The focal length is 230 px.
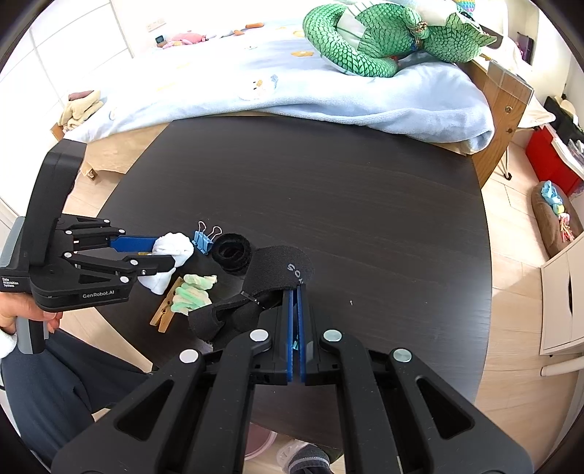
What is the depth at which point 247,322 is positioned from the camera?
0.375ft

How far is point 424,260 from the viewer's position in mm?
192

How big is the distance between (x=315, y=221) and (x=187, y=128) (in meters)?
0.333

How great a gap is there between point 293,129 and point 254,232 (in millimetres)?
185

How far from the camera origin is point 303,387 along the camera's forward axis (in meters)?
0.153

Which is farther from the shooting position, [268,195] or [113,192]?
[113,192]

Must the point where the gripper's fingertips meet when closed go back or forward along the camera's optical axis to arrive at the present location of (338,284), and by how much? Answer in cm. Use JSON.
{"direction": "forward", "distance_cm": 6.4}

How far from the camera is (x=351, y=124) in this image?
1.013 ft

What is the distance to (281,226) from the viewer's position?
23.1 centimetres

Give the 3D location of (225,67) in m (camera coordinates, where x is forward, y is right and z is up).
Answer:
(0.487, -0.190, 0.484)

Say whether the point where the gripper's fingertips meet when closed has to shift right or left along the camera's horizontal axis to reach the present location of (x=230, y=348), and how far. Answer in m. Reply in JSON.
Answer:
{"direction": "left", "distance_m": 0.023}

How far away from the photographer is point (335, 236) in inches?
8.57

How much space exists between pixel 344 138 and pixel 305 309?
10.58 inches

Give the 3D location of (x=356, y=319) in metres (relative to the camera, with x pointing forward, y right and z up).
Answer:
(0.176, 0.055, -0.071)

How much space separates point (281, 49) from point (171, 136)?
479 mm

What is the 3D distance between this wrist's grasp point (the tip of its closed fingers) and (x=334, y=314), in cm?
7.0

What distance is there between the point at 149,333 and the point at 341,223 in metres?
0.236

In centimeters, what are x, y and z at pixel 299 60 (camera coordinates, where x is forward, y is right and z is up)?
(44.1, 2.1, 44.7)

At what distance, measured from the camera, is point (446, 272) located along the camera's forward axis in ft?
0.596

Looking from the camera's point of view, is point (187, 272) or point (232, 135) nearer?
point (187, 272)

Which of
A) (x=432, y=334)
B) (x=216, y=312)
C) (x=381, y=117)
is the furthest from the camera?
(x=381, y=117)

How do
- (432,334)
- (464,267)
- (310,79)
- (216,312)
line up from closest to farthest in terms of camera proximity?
(216,312)
(432,334)
(464,267)
(310,79)

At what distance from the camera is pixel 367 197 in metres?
0.237

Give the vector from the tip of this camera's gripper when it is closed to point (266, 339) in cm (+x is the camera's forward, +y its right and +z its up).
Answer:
(-5.3, -1.0, -0.2)

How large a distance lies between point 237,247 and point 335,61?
1.132ft

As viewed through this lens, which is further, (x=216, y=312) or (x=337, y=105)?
(x=337, y=105)

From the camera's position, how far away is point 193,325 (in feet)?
0.391
